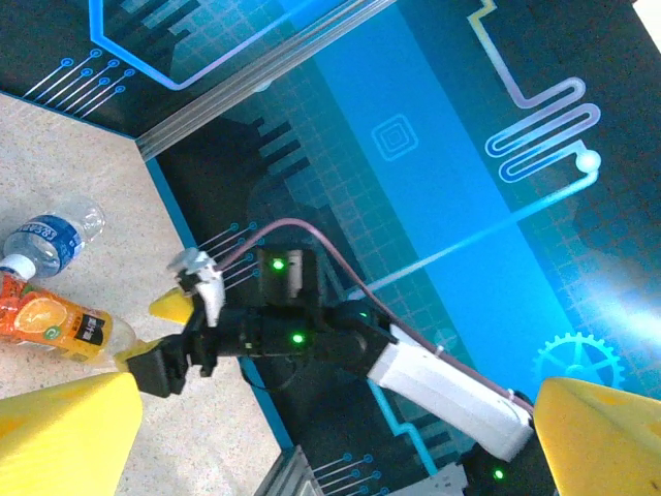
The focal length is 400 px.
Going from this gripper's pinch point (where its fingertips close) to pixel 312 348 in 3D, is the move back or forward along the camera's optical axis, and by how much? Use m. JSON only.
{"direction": "forward", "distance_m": 0.329}

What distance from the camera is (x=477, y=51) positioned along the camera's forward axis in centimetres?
74.8

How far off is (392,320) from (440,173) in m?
0.41

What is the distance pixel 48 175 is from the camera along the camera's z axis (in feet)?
1.88

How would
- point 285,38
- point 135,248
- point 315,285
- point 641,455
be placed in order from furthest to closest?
point 285,38 → point 135,248 → point 315,285 → point 641,455

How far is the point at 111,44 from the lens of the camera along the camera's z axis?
1.985 feet

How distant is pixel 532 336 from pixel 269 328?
0.56 metres

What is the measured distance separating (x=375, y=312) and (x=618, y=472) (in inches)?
15.67

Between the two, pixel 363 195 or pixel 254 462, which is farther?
pixel 363 195

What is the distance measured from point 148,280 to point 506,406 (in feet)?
1.83

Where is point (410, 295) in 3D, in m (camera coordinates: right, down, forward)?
(0.158, 0.094, 0.793)

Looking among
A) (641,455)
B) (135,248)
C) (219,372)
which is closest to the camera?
(641,455)

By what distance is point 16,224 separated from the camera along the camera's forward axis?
48.8 cm

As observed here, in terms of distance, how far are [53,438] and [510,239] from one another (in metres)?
0.79

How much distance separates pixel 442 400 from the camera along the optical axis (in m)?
0.43

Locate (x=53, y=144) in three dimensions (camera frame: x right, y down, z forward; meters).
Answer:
(-0.426, -0.159, 0.611)

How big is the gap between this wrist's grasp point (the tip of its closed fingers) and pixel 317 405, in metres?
0.79

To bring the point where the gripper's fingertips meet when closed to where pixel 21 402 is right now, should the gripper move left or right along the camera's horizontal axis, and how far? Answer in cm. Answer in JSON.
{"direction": "left", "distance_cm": 5.9}

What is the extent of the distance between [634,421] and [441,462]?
2.723ft

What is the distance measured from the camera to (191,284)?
0.42 meters

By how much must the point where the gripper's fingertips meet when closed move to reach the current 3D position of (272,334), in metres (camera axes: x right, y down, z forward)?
(-0.063, 0.057, 0.330)

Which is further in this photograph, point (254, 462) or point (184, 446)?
point (254, 462)

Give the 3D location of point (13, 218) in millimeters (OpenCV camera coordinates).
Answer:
(-389, -35, 489)

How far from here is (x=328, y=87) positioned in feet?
2.66

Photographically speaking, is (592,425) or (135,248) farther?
(135,248)

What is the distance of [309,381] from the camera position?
0.83m

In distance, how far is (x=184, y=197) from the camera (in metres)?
0.89
